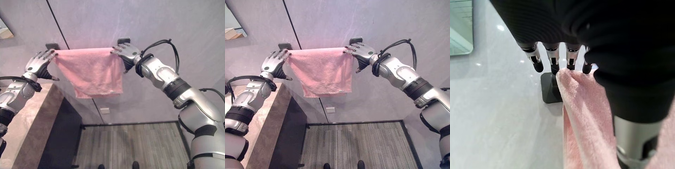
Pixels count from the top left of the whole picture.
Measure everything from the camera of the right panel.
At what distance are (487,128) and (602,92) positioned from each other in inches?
9.44

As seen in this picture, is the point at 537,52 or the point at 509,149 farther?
the point at 509,149

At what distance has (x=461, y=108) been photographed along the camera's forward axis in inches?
8.93

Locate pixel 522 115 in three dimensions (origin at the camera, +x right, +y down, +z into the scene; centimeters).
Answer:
(-8.8, 5.2, 23.1)

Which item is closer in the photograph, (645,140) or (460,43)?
(645,140)

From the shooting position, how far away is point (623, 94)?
0.051 metres

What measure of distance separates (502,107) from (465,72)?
0.377 ft

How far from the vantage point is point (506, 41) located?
0.258 m

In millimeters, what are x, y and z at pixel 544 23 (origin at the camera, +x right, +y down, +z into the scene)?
(-13, -42, 69)

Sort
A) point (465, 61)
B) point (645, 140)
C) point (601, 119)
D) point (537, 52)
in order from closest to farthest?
point (645, 140), point (537, 52), point (601, 119), point (465, 61)

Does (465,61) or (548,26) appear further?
(465,61)

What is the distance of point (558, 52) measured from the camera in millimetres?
165

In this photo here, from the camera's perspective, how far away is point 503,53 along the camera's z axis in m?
0.253

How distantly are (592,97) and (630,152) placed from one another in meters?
0.154

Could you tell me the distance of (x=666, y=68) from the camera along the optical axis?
0.140 feet

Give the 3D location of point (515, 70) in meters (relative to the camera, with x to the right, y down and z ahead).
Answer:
(-0.111, -0.047, 0.249)

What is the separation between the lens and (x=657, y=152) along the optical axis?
19.5 centimetres

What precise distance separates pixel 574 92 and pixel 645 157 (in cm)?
15.1

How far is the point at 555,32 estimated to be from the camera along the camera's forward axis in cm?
7.7

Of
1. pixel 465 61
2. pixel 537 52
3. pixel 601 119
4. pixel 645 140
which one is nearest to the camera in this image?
pixel 645 140

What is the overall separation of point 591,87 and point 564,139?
118 mm

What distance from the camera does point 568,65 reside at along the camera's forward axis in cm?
18.6

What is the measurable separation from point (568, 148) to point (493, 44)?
28.1cm
